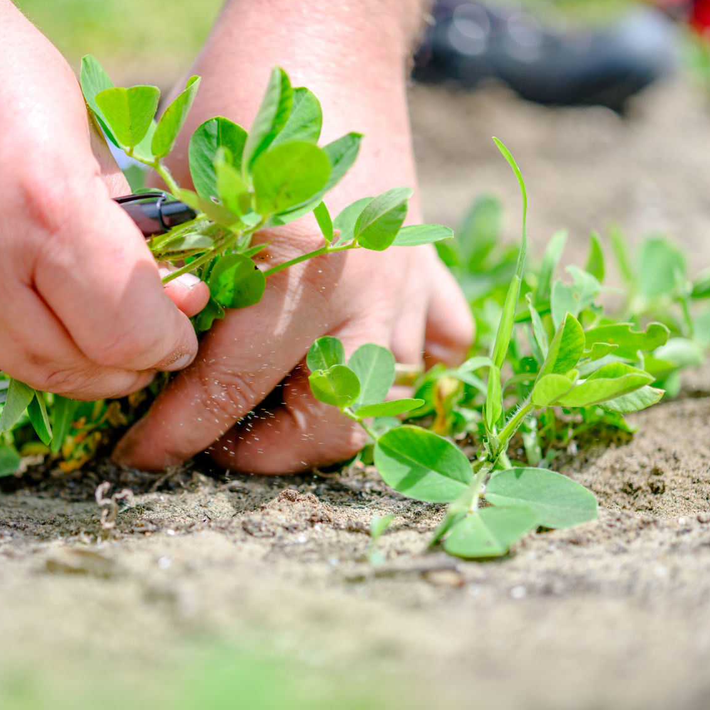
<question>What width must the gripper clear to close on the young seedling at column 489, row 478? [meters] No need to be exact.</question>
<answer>about 0.08 metres</answer>
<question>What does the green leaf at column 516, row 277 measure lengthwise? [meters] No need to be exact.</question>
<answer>about 0.08 metres</answer>
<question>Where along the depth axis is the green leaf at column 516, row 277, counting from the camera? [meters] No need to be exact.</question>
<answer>about 0.32 metres</answer>
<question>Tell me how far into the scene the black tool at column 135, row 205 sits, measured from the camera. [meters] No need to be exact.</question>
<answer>about 0.31 metres</answer>
